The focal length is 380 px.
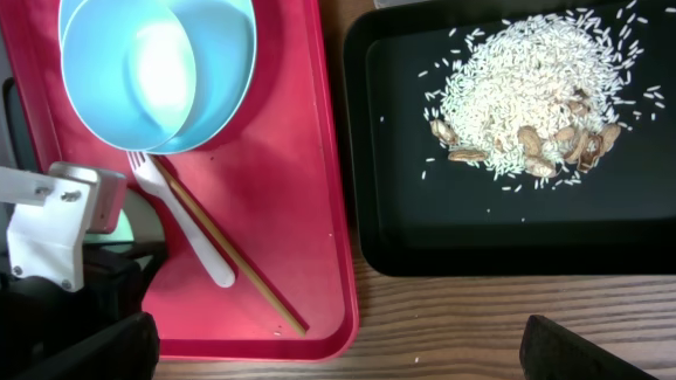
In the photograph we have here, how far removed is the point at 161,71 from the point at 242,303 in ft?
0.726

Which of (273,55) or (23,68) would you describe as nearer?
(273,55)

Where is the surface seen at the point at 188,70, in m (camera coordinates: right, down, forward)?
(-0.127, -0.102, 0.323)

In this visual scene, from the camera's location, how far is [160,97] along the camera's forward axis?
0.334 metres

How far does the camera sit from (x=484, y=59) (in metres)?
0.270

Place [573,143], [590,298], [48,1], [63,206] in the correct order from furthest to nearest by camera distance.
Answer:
[48,1] → [590,298] → [573,143] → [63,206]

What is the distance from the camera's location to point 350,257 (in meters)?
0.310

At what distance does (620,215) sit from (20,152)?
0.514 m

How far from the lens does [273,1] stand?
29.9 cm

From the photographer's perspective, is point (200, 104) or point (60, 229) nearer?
point (60, 229)

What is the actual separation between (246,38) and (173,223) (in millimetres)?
183

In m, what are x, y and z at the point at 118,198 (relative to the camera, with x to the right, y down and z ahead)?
(-0.144, 0.005, 0.249)

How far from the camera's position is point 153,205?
35.6 centimetres

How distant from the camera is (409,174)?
299 mm

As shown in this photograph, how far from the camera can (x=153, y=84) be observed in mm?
333

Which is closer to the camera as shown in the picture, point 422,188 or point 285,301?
point 422,188

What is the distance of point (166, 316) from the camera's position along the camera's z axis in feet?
1.257

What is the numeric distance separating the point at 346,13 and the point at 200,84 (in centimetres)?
12.3

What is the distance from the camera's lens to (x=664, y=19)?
0.795 ft

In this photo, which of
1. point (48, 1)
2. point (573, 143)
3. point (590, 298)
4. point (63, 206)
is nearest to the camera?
point (63, 206)

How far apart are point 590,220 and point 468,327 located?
0.126m

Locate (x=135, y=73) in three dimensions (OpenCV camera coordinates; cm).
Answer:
(-18.0, -10.4, 33.5)

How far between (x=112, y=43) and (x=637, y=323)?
0.474 metres
